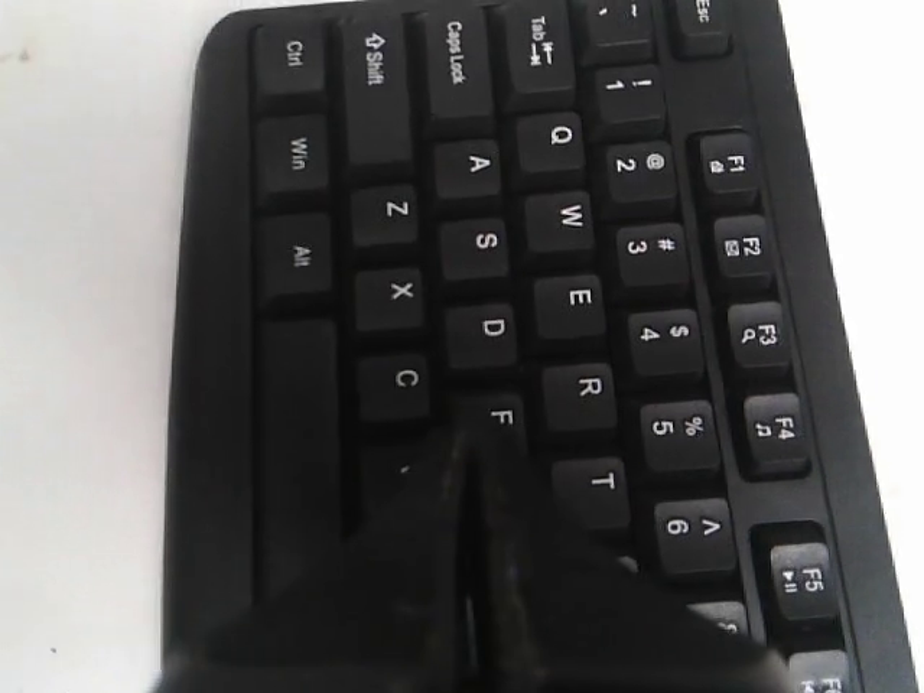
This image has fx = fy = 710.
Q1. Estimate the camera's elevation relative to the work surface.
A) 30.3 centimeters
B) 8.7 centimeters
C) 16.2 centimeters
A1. C

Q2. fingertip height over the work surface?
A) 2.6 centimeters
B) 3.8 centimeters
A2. B

